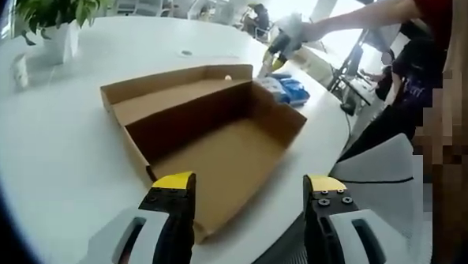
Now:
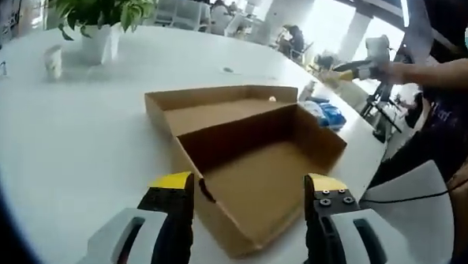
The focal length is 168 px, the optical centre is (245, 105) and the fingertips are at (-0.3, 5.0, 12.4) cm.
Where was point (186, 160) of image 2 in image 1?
[135, 149]
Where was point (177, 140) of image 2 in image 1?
[125, 130]
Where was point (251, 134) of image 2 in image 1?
[204, 116]
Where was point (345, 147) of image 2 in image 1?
[305, 122]
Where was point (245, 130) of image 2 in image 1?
[197, 112]
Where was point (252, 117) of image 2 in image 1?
[201, 98]
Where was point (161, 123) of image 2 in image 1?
[113, 115]
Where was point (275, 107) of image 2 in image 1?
[227, 86]
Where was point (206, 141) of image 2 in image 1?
[157, 127]
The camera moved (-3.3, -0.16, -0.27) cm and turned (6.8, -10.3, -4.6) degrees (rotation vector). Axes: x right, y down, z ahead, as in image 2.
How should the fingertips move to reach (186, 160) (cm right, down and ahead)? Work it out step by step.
Same point in image 1: (135, 149)
Lens distortion: too large to triangulate
Depth ≈ 16.4 cm
Right of the camera ≈ -6.3 cm
Down from the camera ≈ 5.8 cm
From the fingertips = (right, down, depth) - fingertips = (-6.3, 5.8, 16.4) - (-0.3, 5.0, 12.4) = (-6.0, 0.8, 4.0) cm
Would closing now pinch that exact spot? no
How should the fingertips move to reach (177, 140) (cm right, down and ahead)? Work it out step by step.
Same point in image 1: (125, 130)
Lens distortion: too large to triangulate
Depth ≈ 17.6 cm
Right of the camera ≈ -7.7 cm
Down from the camera ≈ 3.9 cm
From the fingertips = (right, down, depth) - fingertips = (-7.7, 3.9, 17.6) - (-0.3, 5.0, 12.4) = (-7.4, -1.1, 5.2) cm
Would closing now pinch that exact spot? no
